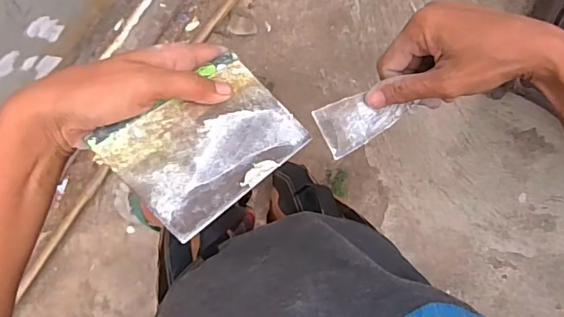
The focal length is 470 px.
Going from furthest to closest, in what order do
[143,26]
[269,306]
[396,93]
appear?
[143,26], [396,93], [269,306]

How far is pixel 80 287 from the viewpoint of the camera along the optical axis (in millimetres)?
1379

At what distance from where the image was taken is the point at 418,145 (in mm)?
1382

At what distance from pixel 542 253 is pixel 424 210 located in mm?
413

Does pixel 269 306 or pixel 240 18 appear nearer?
pixel 269 306

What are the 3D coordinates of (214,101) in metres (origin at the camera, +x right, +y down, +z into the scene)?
(-0.044, -0.039, 0.336)

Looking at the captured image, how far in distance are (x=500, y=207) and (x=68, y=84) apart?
1.352m

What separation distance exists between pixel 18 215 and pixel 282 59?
1.112 meters

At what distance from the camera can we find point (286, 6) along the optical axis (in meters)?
1.365

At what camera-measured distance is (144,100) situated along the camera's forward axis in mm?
313

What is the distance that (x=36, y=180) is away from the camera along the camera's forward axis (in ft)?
1.085

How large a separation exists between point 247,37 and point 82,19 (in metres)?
0.404

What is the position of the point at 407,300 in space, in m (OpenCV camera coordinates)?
(0.071, 0.081, 0.259)

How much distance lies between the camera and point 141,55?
0.321 metres

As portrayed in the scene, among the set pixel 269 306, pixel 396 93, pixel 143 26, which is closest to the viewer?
pixel 269 306

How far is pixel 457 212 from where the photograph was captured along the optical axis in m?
1.378

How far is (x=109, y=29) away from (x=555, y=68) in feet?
3.944

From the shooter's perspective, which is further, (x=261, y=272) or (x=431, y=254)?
(x=431, y=254)

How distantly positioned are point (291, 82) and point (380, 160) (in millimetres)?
349

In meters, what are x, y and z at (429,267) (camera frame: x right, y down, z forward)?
(0.457, 0.337, 1.397)

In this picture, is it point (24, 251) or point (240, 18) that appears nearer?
point (24, 251)

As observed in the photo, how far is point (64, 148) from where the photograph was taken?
33.2 centimetres

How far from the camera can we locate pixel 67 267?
53.93 inches
